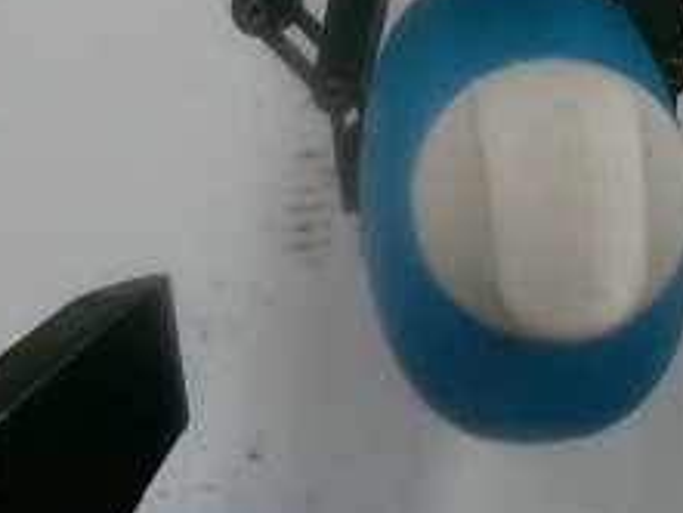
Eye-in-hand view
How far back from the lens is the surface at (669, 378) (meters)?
0.348
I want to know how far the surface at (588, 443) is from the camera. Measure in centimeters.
35.1
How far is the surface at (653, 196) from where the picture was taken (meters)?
0.077
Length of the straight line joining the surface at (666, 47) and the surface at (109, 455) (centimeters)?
12.2
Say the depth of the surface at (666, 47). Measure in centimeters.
12.9
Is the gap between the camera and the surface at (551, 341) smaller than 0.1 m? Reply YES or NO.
YES
